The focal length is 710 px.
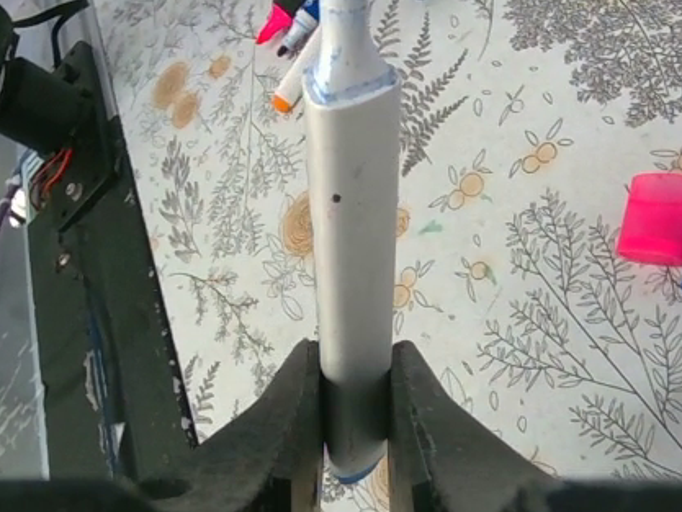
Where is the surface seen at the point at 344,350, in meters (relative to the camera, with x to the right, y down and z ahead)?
(0.001, 0.016, 0.117)

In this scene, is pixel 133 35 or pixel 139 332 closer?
pixel 139 332

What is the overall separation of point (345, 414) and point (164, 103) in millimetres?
446

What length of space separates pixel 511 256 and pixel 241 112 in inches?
9.18

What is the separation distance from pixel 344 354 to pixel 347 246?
2.2 centimetres

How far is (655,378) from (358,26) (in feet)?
0.66

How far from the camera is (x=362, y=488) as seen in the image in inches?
11.95

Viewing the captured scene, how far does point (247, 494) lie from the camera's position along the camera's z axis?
70 millimetres

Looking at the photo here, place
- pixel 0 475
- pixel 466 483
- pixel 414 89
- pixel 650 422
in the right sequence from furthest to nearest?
pixel 0 475, pixel 414 89, pixel 650 422, pixel 466 483

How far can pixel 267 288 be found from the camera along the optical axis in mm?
386

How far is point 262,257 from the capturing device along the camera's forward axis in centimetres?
39.7

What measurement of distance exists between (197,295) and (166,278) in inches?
1.44

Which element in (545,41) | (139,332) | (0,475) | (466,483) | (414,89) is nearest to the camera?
(466,483)

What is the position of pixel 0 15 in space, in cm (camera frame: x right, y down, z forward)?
(-24.4, -17.3, 51.5)

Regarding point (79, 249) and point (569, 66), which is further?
point (79, 249)

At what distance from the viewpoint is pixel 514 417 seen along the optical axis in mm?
271

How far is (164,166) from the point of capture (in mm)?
498

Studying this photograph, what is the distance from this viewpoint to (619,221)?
0.27 metres

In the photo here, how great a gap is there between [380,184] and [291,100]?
13.20 inches

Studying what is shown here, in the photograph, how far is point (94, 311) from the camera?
1.586 ft

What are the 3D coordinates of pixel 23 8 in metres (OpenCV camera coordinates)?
(-0.360, -0.280, 0.814)

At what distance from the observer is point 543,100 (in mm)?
315

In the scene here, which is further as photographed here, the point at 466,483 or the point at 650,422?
the point at 650,422
